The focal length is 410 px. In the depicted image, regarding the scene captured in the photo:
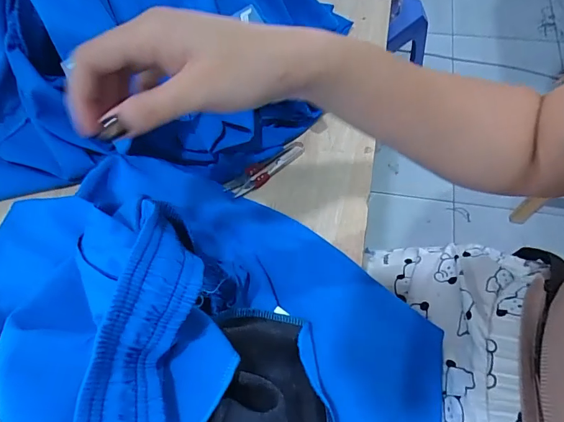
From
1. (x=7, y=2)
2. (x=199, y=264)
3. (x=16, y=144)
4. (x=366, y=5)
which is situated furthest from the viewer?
(x=366, y=5)

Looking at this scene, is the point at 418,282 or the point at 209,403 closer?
the point at 209,403

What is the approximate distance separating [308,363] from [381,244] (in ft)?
3.492

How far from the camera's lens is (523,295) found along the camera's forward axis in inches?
14.03

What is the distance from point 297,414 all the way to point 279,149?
28.4 cm

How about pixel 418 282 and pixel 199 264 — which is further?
pixel 418 282

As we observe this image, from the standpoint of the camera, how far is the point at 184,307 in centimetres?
24.2

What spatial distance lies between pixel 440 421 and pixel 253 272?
0.193 meters

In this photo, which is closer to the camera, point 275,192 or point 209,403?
point 209,403

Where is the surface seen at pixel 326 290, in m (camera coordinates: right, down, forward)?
(0.040, 0.071, 0.367)

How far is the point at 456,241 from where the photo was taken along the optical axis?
130.4cm

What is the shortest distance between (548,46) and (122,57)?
72.60 inches

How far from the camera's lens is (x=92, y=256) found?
0.301m

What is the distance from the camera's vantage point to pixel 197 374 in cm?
25.3

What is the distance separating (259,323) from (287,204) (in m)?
0.156

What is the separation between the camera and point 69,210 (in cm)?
38.9

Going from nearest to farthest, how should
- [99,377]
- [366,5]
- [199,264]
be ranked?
[99,377], [199,264], [366,5]

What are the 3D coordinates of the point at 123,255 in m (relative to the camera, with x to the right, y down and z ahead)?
(-0.107, 0.030, 0.279)

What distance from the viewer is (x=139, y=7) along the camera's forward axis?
38.1 cm

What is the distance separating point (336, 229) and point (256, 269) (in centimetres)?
10.1

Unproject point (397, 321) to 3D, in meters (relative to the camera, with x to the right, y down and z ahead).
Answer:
(0.100, 0.096, 0.357)

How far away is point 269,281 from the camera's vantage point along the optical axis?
1.211 ft

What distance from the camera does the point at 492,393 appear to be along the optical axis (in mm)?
303
